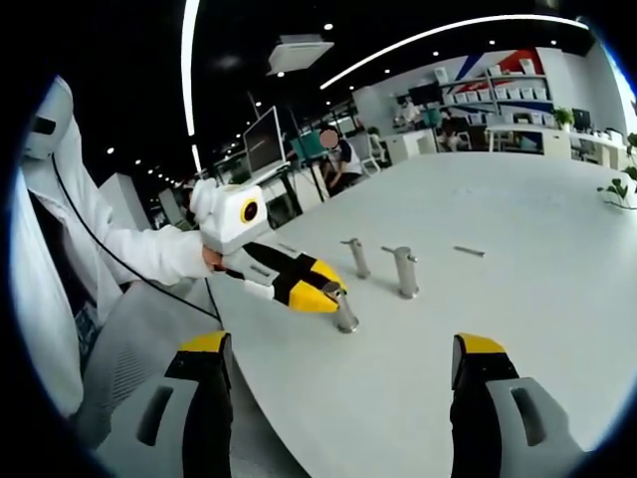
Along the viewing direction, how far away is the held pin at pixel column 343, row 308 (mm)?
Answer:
217 mm
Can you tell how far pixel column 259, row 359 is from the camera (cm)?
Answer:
22.9 cm
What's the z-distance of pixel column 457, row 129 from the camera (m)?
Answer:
3.387 m
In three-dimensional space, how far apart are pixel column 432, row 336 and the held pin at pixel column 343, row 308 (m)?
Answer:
0.099 m
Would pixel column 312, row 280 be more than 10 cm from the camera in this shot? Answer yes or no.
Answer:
yes
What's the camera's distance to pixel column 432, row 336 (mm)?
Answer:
185 mm
